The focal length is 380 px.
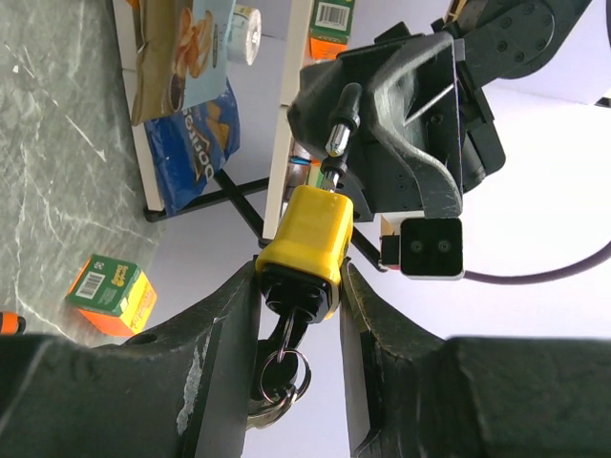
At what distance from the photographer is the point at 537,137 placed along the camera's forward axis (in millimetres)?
925

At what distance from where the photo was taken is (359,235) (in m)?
0.697

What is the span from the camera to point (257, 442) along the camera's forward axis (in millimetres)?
632

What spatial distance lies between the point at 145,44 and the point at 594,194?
3.202ft

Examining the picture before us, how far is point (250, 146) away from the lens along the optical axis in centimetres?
83.8

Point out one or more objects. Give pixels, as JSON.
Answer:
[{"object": "silver key ring", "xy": [280, 374]}]

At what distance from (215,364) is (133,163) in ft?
1.854

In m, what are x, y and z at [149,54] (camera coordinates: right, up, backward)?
(-0.194, 0.205, -0.443)

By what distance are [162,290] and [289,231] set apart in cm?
66.9

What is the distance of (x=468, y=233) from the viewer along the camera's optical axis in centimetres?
84.5

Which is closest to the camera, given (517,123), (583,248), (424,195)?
(424,195)

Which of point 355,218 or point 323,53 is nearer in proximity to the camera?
point 355,218

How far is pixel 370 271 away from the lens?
77.1 centimetres

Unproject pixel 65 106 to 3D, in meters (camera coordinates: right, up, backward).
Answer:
(-0.267, 0.131, -0.402)

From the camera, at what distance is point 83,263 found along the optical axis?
50.3cm

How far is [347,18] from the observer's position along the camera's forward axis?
1.391 ft

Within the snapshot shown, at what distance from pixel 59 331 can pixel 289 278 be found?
0.503 metres

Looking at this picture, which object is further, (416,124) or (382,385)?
(416,124)
